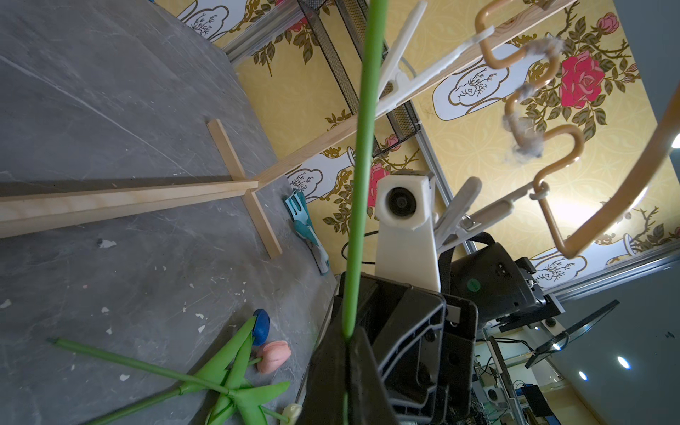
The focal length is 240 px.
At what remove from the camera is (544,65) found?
2.084ft

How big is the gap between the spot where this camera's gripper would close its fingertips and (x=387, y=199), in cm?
8.8

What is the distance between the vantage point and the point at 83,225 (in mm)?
217

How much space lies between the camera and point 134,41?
0.369 m

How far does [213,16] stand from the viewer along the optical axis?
594 millimetres

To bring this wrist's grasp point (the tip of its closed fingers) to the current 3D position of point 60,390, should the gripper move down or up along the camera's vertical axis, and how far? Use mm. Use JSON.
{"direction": "down", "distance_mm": 71}

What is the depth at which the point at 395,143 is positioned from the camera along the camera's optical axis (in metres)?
0.669

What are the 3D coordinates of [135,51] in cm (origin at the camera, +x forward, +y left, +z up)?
(36.2, 31.6, 22.1)

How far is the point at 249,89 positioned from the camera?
0.751m

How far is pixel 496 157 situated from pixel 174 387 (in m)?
0.813

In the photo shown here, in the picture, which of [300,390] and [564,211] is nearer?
[300,390]

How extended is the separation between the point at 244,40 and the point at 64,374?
2.562 ft

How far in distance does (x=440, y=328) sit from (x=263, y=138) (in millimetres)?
640

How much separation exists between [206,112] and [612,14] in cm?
100.2

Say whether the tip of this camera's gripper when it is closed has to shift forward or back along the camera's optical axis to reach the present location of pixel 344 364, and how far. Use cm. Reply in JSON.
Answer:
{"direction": "back", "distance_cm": 2.1}

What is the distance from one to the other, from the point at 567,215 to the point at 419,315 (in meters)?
0.814

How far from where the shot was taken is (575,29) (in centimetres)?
61.4

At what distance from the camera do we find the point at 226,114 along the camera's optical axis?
1.754 ft

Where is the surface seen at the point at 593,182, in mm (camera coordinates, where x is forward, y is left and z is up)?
(659, -699, 61)

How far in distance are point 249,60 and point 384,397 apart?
2.879ft

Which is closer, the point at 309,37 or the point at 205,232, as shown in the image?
the point at 205,232

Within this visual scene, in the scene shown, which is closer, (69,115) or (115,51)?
(69,115)

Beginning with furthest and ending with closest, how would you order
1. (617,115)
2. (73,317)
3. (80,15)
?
(617,115) → (80,15) → (73,317)

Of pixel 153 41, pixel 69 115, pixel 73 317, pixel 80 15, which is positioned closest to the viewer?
pixel 73 317

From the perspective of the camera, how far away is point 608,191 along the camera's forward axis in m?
0.657

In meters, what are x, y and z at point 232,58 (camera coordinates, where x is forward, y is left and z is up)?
(0.718, 0.331, 0.417)

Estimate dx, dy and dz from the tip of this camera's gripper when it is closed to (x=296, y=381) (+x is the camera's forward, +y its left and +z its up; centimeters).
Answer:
(29.5, 7.4, -22.0)
